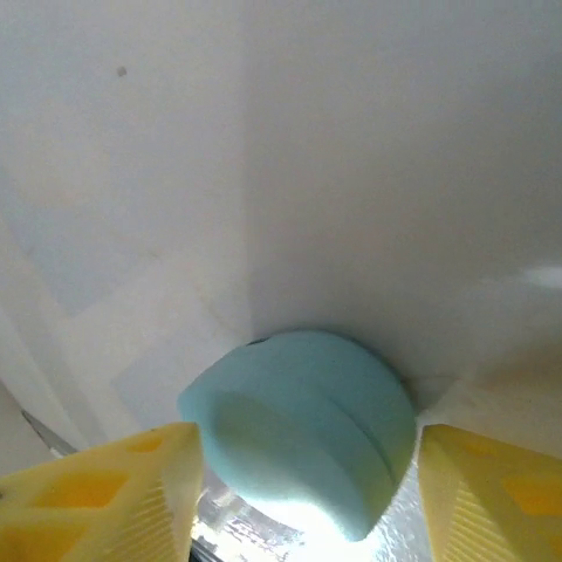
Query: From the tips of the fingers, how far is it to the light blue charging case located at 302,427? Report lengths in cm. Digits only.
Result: 1.9
